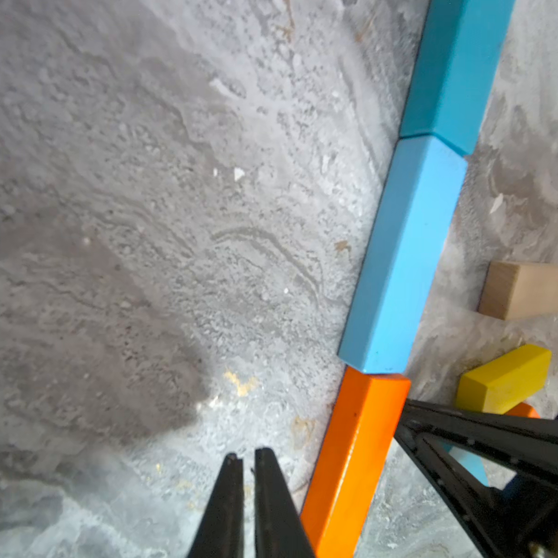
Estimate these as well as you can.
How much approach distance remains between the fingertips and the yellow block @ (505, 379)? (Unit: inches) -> 3.3 inches
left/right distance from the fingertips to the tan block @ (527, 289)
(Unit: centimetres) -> right 15.8 centimetres
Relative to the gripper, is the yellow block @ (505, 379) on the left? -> no
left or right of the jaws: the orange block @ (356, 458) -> right
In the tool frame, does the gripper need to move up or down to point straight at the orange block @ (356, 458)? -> down
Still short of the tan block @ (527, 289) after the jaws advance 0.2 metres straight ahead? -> no
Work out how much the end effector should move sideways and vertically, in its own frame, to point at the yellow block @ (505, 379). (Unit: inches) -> right 6.2 inches, down 1.8 inches
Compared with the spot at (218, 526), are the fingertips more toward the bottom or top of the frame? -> top
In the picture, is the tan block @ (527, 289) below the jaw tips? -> no
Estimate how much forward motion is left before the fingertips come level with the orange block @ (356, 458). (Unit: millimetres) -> 25 millimetres
